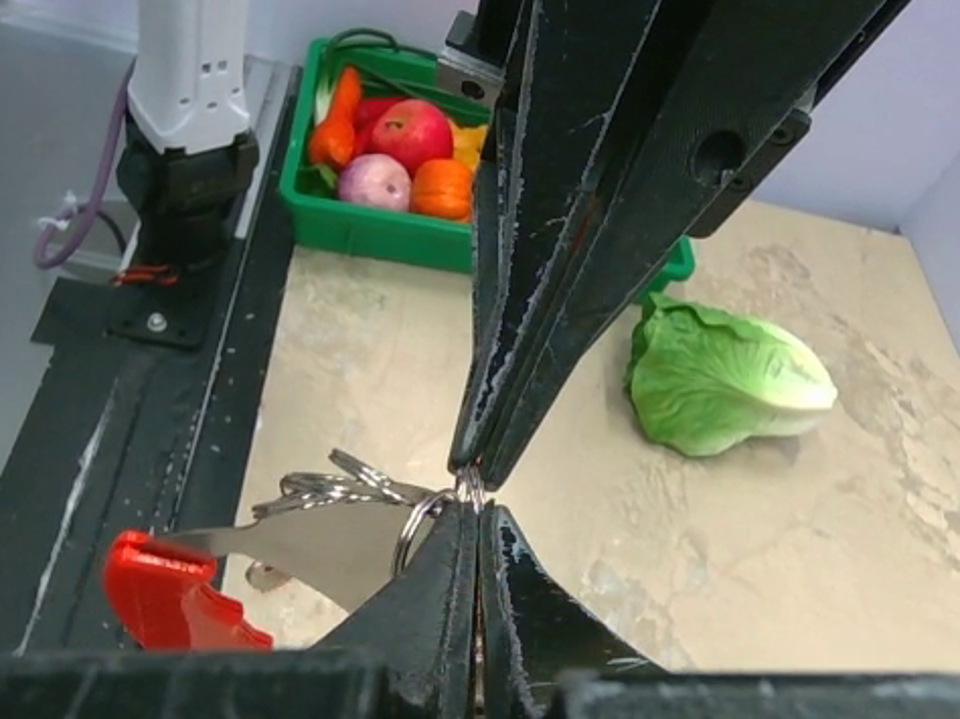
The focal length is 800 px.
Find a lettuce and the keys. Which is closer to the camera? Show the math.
Lettuce: at (730, 377), depth ≈ 63.6 cm
Keys: at (308, 535), depth ≈ 15.9 cm
Depths: 15.9 < 63.6
Closer to the camera: keys
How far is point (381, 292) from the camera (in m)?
0.695
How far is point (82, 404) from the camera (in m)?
0.556
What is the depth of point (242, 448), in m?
0.578
